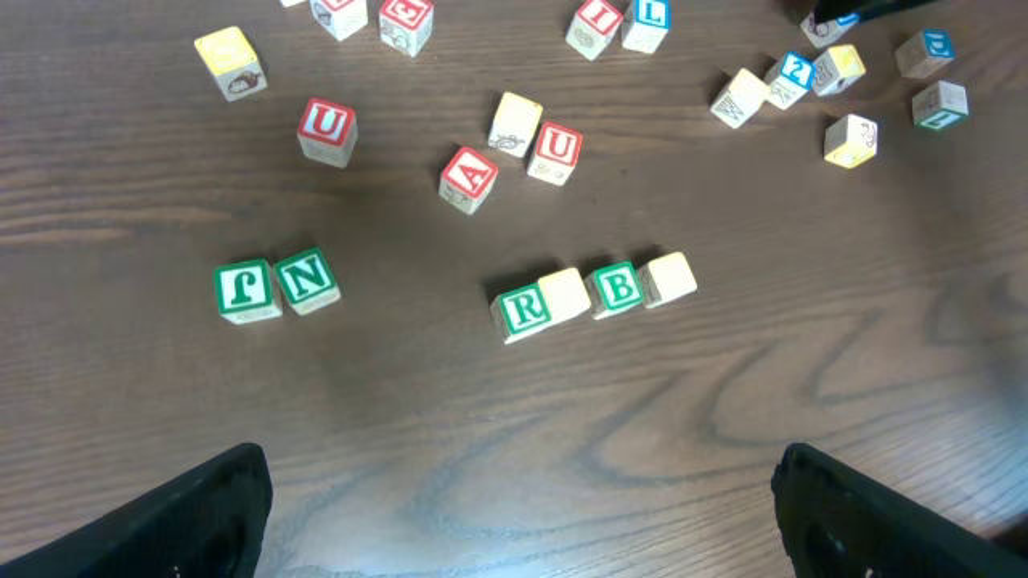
The green-lettered block located at column 305, row 278 measures 30 millimetres across.
Straight-line distance, the green-lettered block located at column 305, row 278 to the pale block located at column 326, row 134: 99 millimetres.
